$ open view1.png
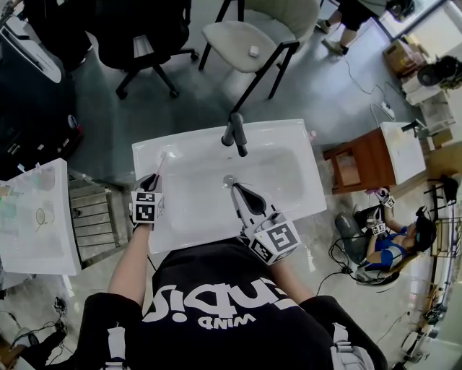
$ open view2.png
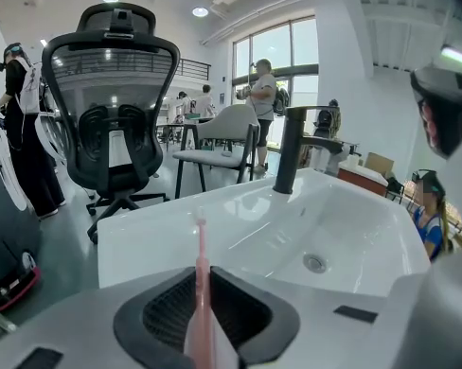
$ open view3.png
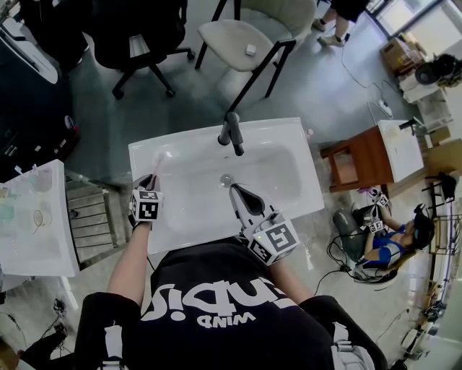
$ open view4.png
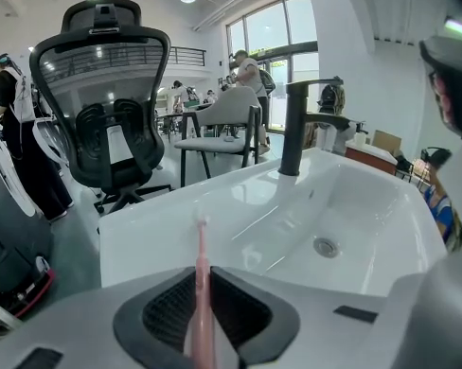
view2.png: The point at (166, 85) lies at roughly 52.2 cm from the camera.
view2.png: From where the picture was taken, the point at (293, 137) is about 28.3 cm away.
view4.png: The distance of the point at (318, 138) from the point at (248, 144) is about 277.1 cm.
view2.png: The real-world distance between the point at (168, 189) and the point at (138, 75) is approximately 108.0 cm.
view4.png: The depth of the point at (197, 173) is 152.7 cm.
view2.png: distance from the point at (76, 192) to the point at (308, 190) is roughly 189.3 cm
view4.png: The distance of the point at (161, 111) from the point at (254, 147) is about 456.6 cm.
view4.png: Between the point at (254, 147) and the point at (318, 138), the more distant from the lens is the point at (318, 138).
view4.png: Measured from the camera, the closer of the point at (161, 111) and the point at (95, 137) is the point at (95, 137).
